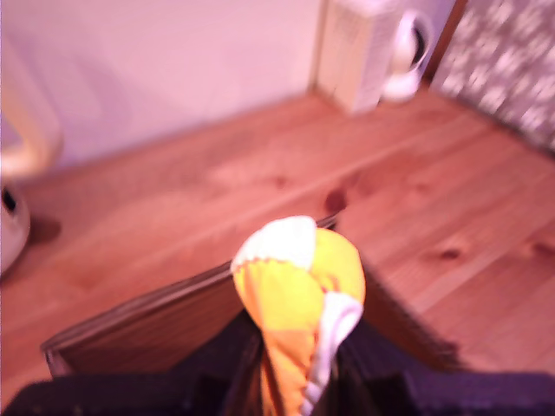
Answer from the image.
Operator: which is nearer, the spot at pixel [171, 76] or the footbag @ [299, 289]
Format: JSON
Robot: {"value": "footbag @ [299, 289]"}
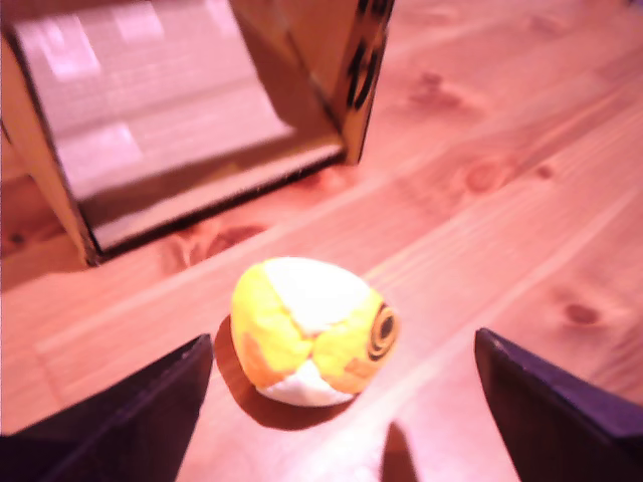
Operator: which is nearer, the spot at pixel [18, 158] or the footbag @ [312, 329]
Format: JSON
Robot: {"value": "footbag @ [312, 329]"}
